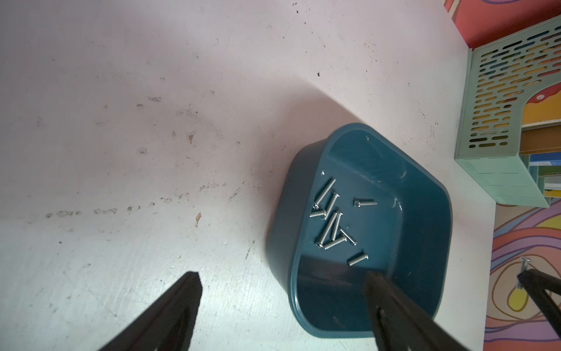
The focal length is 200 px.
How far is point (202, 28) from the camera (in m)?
0.166
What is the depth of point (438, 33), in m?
0.381
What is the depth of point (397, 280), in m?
0.285
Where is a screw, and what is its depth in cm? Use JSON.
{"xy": [330, 184], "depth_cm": 23.3}
